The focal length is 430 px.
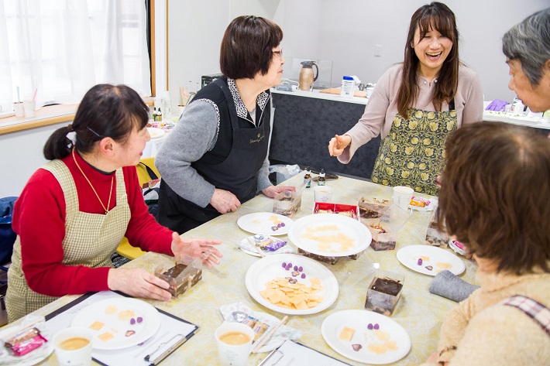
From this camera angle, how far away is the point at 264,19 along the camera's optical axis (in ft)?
6.02

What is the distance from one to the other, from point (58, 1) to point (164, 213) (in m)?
2.19

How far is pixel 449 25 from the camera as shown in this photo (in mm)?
2156

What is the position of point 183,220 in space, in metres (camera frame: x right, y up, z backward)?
(-0.42, -0.17, -2.00)

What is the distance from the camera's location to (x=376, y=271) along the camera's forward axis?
134 centimetres

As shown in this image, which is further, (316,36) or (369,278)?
(316,36)

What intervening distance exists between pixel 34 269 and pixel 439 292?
125 centimetres

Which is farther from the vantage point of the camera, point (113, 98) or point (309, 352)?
point (113, 98)

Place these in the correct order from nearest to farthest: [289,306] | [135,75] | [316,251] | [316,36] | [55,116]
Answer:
1. [289,306]
2. [316,251]
3. [55,116]
4. [135,75]
5. [316,36]

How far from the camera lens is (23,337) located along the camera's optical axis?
102 centimetres

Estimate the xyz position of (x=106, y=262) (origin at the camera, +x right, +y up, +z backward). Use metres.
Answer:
(-0.62, -0.29, -1.58)

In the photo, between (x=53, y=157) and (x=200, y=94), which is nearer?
(x=53, y=157)

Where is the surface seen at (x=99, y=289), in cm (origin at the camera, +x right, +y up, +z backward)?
(-51, -31, -125)

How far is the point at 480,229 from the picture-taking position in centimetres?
83

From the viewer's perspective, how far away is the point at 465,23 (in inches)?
243

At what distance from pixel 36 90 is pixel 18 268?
2.20m

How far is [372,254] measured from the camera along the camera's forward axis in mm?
1626

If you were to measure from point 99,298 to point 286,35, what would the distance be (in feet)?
17.9

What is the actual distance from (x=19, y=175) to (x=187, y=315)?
252cm

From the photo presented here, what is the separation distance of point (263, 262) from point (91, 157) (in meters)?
0.66

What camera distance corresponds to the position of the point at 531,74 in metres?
1.20

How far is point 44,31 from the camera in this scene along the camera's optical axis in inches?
126

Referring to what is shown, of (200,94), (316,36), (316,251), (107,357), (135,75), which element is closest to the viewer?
(107,357)
